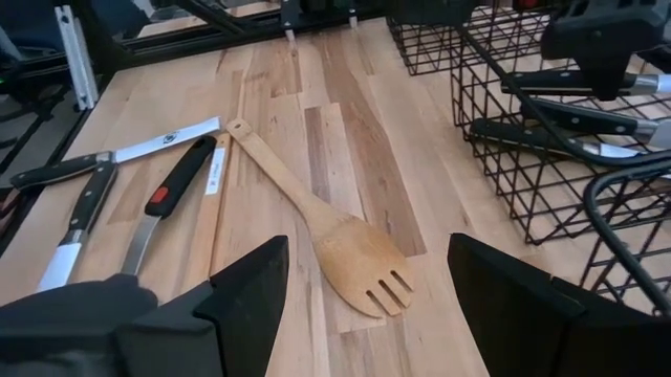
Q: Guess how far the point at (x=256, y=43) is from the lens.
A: The camera is 0.574 meters from the point at (x=256, y=43).
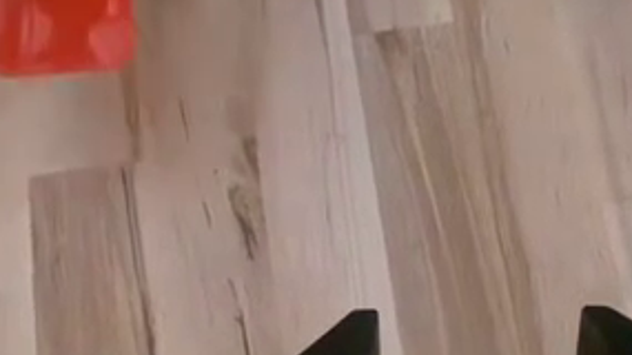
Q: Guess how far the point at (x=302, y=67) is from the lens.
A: The camera is 0.302 meters from the point at (x=302, y=67).
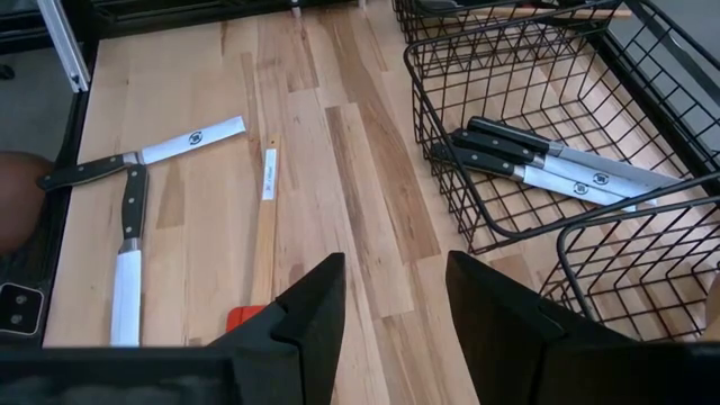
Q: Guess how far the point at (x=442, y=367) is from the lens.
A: The camera is 0.335 meters from the point at (x=442, y=367).
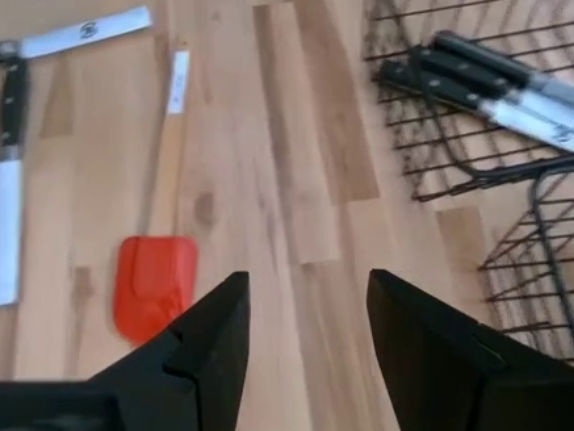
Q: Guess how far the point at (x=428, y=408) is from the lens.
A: The camera is 0.075 meters from the point at (x=428, y=408).
